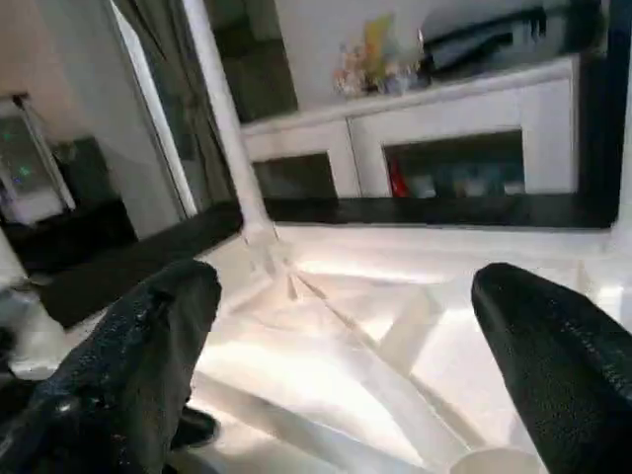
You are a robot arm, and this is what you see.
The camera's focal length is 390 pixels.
What's the depth of the point at [136, 311] in this frame? I need it in m. -> Around 0.068 meters.
